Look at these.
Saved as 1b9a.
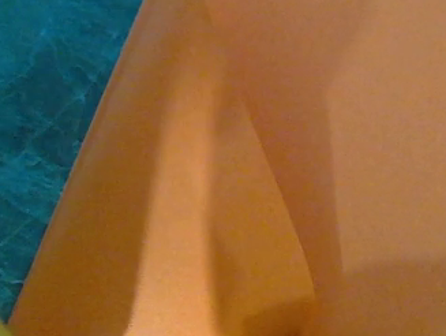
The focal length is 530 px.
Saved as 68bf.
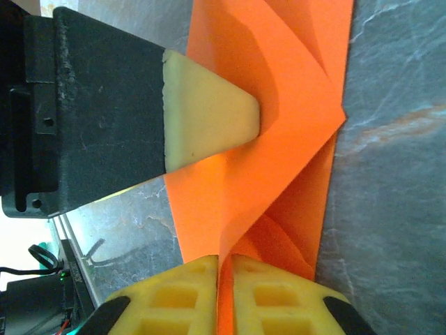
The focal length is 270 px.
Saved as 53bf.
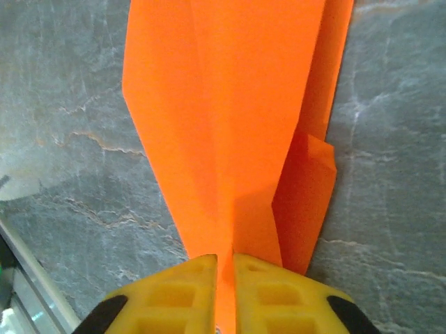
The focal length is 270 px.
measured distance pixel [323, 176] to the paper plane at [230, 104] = 0.04 metres
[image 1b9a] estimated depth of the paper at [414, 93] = 0.09 metres
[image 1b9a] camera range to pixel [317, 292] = 0.09 metres
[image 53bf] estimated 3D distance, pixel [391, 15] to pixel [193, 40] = 0.07 metres
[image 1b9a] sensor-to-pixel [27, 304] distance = 0.10 metres
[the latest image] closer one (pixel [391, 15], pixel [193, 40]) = pixel [391, 15]
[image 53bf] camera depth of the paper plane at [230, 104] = 0.09 metres
